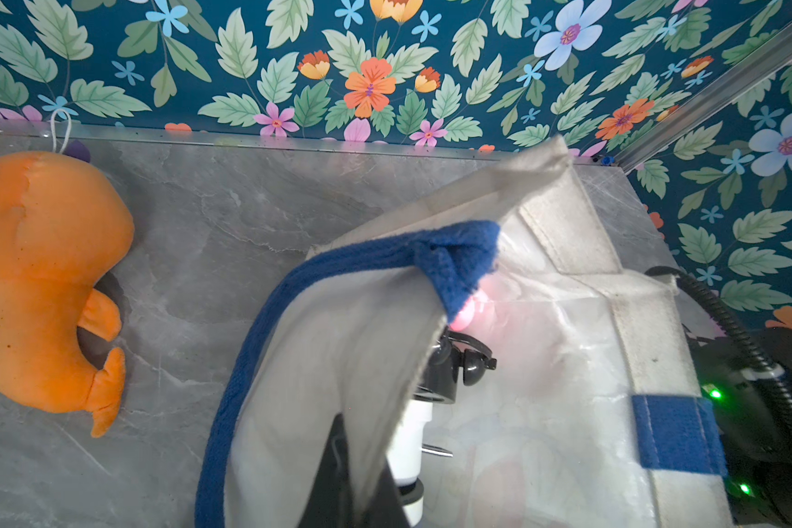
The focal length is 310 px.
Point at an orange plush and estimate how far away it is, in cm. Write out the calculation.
Pixel: (28, 262)
Opposite edges: (21, 404), (36, 151)
Apparent size = sqrt((36 - 21)^2 + (404 - 151)^2) = 253 px
Real size: about 18.9 cm
Depth = focal length * real size / apparent size = 310 * 18.9 / 253 = 23.2 cm
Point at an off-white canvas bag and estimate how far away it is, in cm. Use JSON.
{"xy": [578, 222], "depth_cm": 21.1}
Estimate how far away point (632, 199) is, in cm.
59.8
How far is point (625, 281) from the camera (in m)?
0.214
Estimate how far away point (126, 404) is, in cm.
27.3
